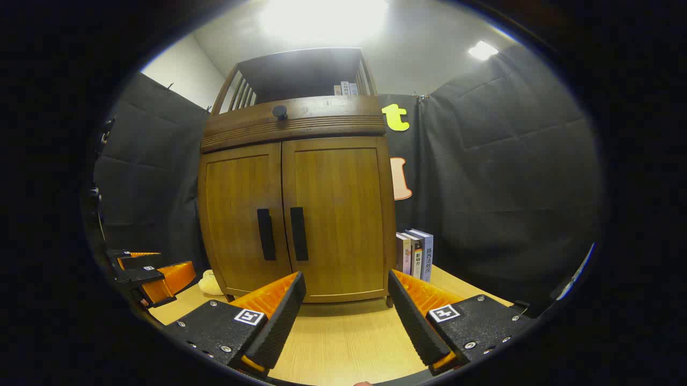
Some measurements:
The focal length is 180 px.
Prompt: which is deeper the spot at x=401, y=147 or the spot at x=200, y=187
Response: spot at x=401, y=147

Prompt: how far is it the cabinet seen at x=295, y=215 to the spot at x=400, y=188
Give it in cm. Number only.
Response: 93.8

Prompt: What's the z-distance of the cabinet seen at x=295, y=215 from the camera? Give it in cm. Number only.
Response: 38.0

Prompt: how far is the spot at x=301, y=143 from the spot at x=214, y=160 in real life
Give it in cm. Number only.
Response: 26.0

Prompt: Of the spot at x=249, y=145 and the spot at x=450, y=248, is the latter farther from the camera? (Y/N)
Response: Y.

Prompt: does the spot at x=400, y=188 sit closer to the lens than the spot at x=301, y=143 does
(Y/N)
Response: N.

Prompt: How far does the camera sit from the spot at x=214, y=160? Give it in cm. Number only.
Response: 37.2

